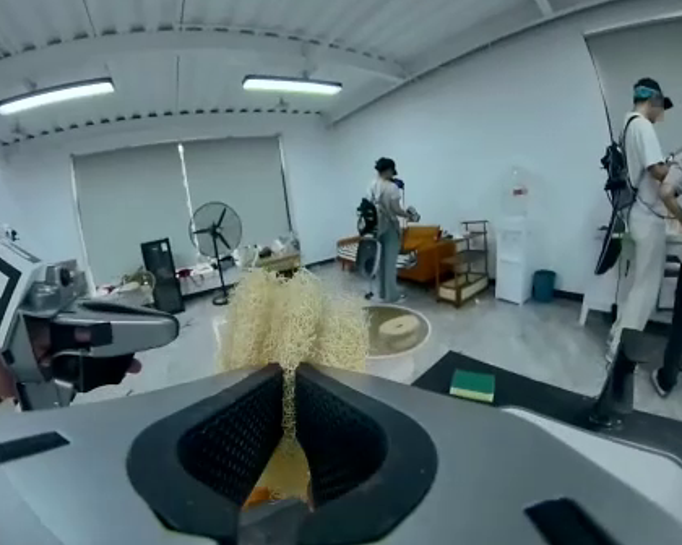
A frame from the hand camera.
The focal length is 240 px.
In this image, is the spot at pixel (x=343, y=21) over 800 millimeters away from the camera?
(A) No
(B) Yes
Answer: (B) Yes
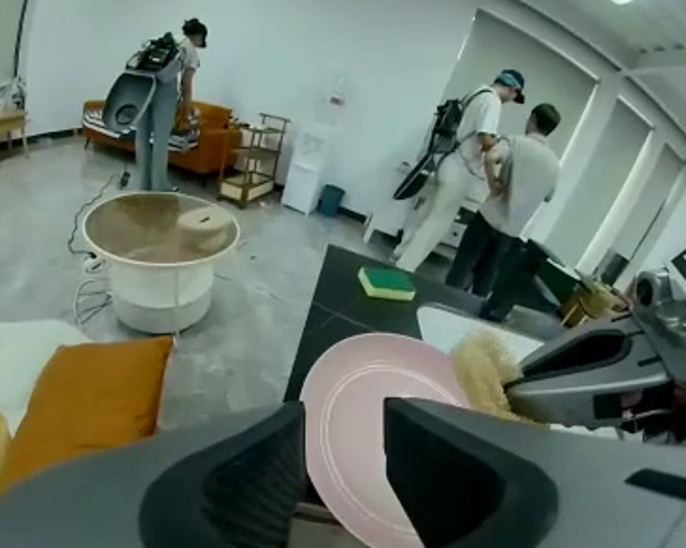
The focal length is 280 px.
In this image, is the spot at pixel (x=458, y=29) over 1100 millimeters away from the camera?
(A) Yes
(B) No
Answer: (A) Yes
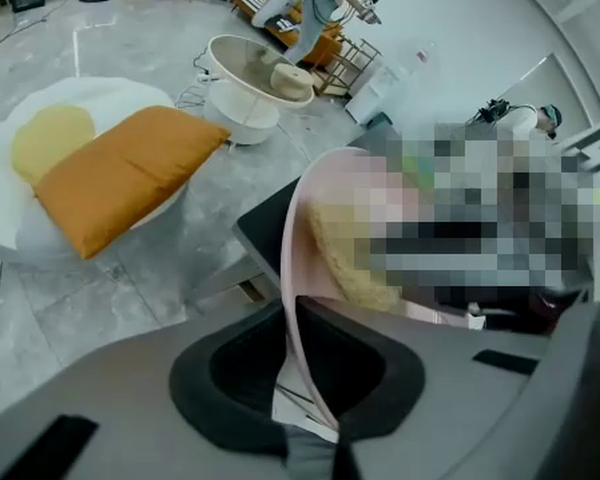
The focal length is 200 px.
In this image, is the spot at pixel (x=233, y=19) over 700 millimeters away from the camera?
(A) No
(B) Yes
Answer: (B) Yes
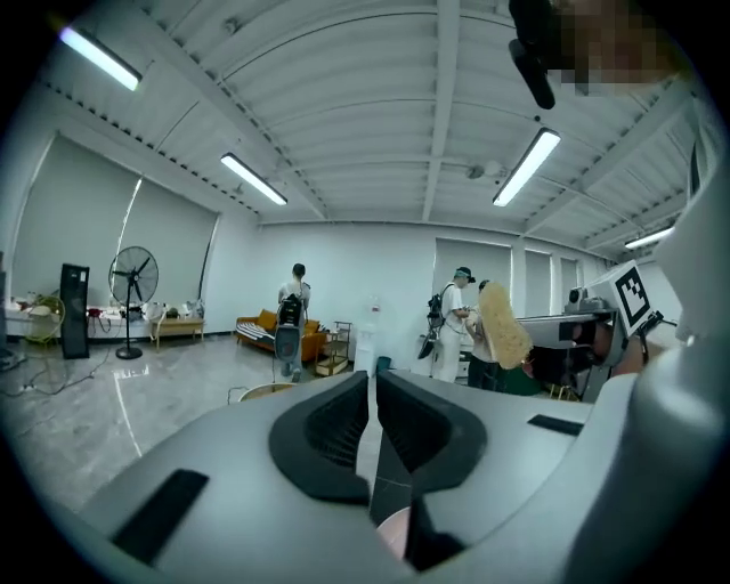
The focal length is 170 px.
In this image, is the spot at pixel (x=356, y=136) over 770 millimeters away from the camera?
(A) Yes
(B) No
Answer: (A) Yes
